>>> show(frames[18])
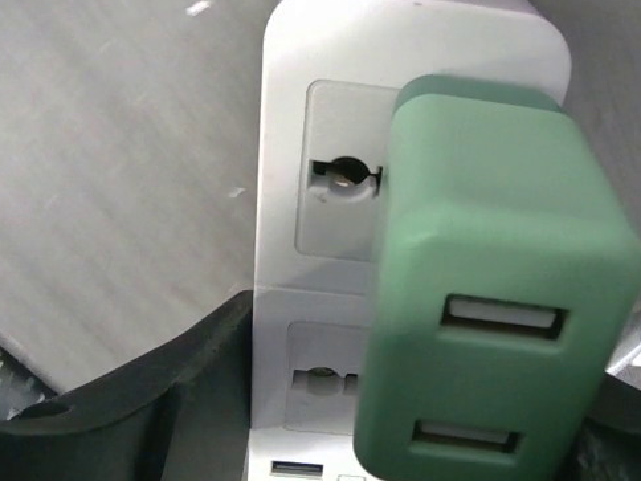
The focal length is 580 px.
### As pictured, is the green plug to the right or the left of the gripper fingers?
right

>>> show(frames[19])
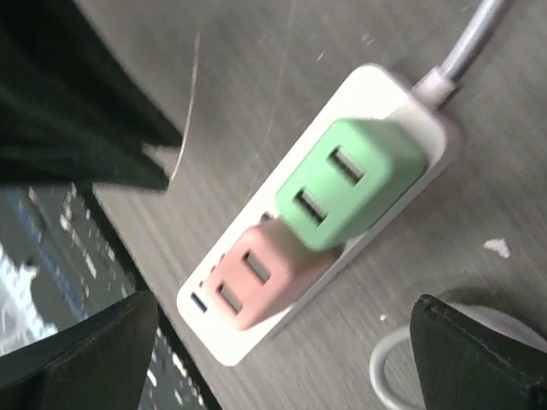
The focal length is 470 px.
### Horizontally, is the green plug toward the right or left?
right

